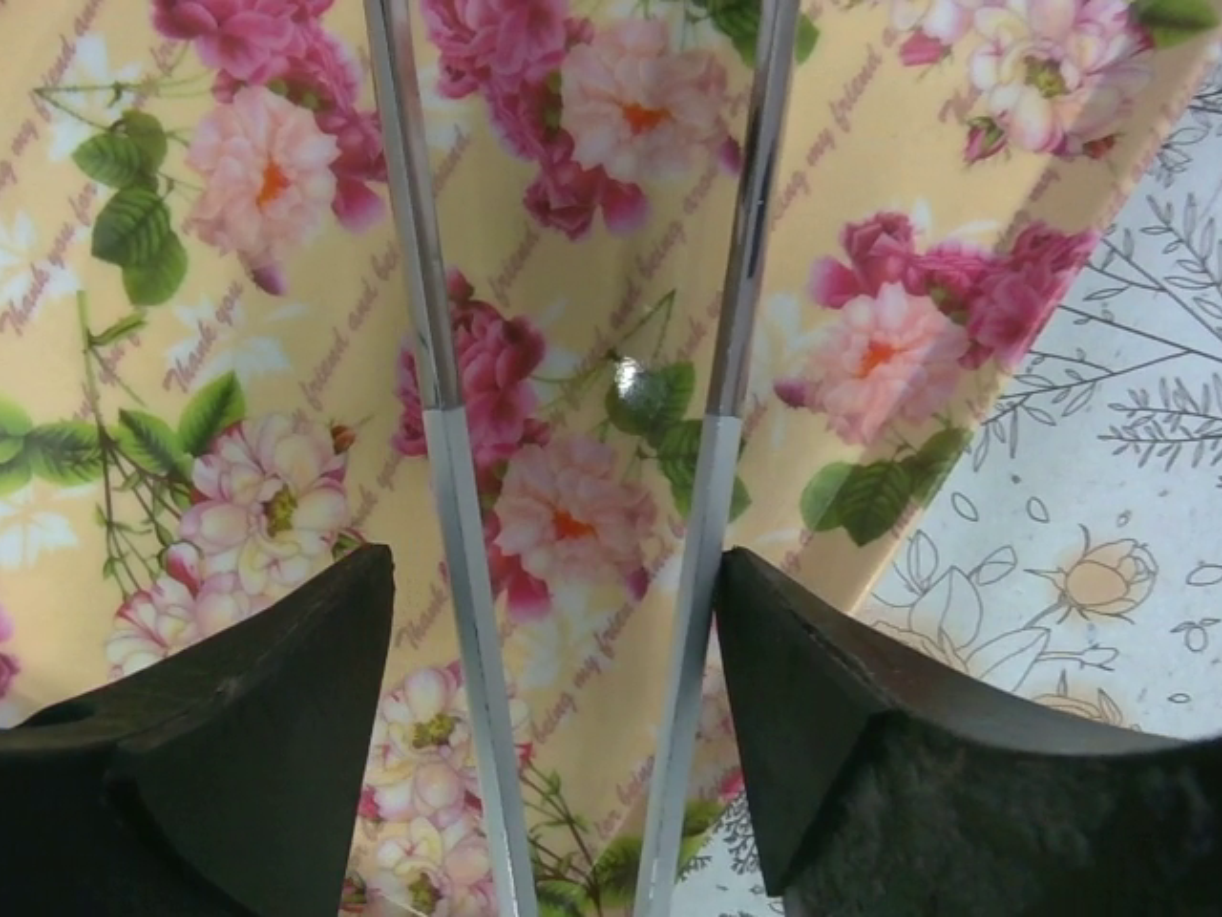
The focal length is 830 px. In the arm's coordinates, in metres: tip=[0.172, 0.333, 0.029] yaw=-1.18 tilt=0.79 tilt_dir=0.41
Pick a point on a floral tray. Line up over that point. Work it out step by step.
Floral tray: at (81, 421)
Spot straight below the gripper: (556, 549)
Offset right in the picture ≈ -0.096 m
Offset up in the picture ≈ 0.027 m
Picture right, in the arm's axes = (cos(yaw), sin(yaw)) = (cos(-1.18), sin(-1.18)) = (0.381, -0.925)
Picture up, in the arm's axes = (-sin(yaw), cos(yaw)) = (0.925, 0.381)
Move = offset right * picture right + offset up * picture up = -0.096 * (0.381, -0.925) + 0.027 * (0.925, 0.381) = (-0.012, 0.099) m
Goal = tip + move = (0.172, 0.333) + (-0.012, 0.099) = (0.160, 0.432) m
Length of the move = sqrt((-0.012)^2 + 0.099^2) = 0.100 m
Lined up already (within 0.02 m)? 0.100 >= 0.02, so no
